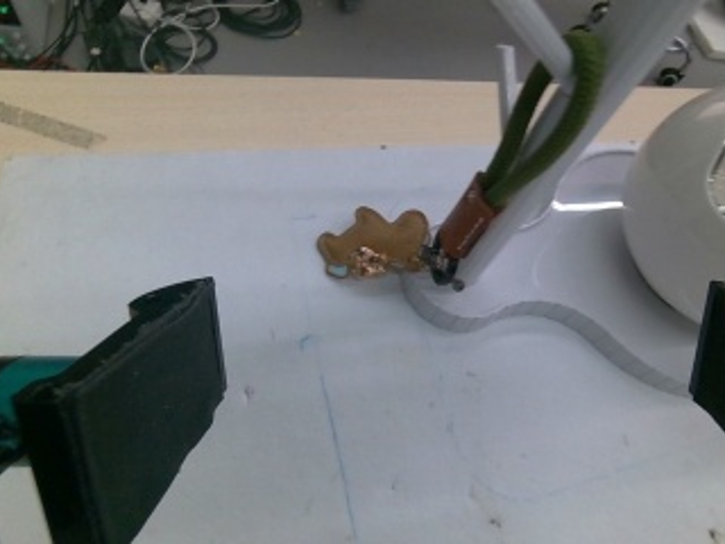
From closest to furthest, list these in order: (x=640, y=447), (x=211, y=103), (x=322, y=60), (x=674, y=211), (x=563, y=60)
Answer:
(x=563, y=60) < (x=674, y=211) < (x=640, y=447) < (x=211, y=103) < (x=322, y=60)

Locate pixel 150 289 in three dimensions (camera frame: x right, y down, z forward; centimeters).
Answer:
(-9.6, 0.8, 23.4)

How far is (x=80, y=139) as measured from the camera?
0.941 ft

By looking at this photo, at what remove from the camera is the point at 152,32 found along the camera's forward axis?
1.155 meters

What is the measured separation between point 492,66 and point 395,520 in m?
1.437

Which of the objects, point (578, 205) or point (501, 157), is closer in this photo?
point (501, 157)

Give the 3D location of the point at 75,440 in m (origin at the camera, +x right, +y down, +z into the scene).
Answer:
(-0.031, 0.019, 0.057)

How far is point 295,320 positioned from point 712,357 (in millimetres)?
181

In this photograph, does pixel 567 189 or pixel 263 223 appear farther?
pixel 567 189

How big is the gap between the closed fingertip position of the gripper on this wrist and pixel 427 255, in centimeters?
12.3

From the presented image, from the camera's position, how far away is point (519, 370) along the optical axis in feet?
0.809

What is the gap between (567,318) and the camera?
0.852ft

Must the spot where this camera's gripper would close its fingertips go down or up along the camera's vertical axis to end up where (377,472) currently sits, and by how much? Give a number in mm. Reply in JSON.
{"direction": "down", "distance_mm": 79}

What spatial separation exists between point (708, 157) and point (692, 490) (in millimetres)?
164

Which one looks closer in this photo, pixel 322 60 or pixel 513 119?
pixel 513 119

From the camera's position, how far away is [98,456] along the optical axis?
60mm

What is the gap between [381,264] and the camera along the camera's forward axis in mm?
249

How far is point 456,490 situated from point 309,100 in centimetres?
25.5

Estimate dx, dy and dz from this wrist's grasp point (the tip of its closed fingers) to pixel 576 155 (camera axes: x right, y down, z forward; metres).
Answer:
(0.056, -0.049, 0.056)

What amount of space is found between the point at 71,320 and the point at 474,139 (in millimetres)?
266

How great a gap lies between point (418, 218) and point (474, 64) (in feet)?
4.278

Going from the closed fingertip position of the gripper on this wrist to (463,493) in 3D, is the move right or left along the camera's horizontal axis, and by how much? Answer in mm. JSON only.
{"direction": "right", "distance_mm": 25}

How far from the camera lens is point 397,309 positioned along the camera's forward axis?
25.1 centimetres

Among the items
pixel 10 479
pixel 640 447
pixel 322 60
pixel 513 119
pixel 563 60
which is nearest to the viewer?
pixel 563 60

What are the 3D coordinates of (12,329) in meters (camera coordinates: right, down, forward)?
(-0.143, 0.024, 0.215)

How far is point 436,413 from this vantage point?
9.00 inches

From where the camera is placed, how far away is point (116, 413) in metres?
0.063
